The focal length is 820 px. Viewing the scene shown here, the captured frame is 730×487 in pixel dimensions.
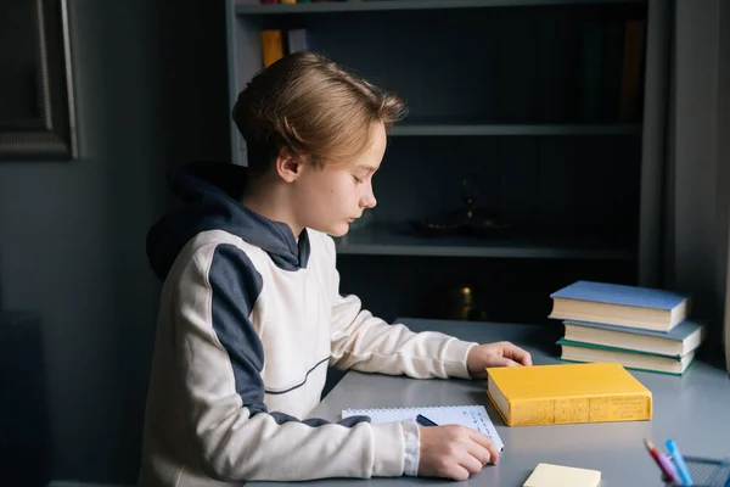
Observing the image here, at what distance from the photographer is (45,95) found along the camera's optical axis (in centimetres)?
253

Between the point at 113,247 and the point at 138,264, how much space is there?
98 mm

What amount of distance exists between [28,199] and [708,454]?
2237mm

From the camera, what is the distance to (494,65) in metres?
2.40

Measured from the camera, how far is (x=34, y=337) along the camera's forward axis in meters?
2.73

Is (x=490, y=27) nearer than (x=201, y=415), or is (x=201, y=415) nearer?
(x=201, y=415)

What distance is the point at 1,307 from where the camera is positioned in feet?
8.98

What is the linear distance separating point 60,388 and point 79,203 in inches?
24.8

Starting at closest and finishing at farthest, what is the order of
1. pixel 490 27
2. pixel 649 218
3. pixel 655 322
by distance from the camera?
1. pixel 655 322
2. pixel 649 218
3. pixel 490 27

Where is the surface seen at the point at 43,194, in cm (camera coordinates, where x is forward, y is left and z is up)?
(265, 104, 16)

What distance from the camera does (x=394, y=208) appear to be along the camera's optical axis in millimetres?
2525

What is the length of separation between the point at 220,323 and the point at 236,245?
0.14m

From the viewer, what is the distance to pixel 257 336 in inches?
45.0

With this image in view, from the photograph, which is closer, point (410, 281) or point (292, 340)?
point (292, 340)

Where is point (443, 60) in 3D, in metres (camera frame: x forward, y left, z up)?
(2.43, -0.23, 0.54)

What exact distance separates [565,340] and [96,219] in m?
1.66

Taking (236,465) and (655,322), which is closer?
(236,465)

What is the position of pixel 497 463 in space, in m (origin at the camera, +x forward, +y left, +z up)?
(1.08, -0.17, -0.29)

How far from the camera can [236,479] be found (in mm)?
1060

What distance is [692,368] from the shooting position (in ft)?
4.97

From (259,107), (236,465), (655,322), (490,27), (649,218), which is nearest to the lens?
(236,465)

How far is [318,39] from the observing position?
2461mm

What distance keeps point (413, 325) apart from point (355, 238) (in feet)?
1.72
